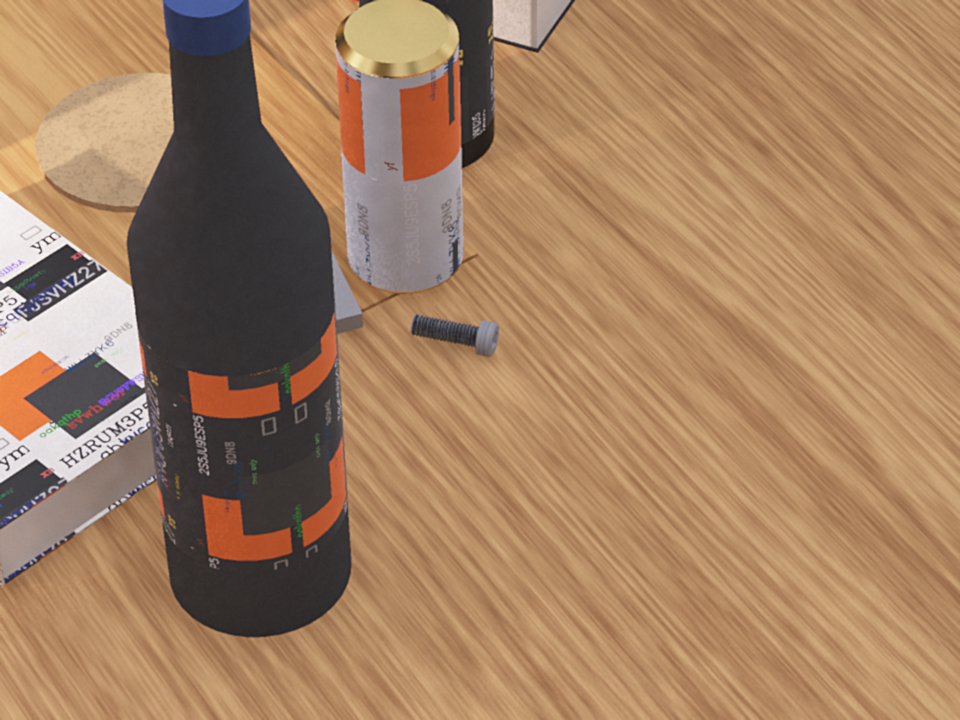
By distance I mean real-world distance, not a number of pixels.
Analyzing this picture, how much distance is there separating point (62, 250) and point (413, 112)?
17.6cm

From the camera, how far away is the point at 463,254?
138.3cm

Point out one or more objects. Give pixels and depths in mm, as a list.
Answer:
- bottle [239,348]: 1117 mm
- can [401,144]: 1305 mm

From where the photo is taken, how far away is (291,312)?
1115 mm

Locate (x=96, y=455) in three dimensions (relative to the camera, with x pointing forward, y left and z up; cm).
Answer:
(125.8, 15.9, -4.0)

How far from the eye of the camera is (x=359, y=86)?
4.229 ft

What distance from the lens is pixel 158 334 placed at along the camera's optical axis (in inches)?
44.32

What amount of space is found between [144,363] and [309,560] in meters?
0.115

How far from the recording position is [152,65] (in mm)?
1492

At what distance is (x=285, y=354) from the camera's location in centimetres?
112.7

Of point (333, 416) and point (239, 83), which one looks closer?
point (239, 83)

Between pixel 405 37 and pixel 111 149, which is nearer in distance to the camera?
pixel 405 37

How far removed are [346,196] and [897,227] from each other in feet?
0.850

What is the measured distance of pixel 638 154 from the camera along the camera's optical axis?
4.733ft

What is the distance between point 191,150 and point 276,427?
0.409 feet

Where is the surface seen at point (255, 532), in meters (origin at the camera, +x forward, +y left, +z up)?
(1.187, 0.088, -0.068)

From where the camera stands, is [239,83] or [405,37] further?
[405,37]

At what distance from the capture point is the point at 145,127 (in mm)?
1452
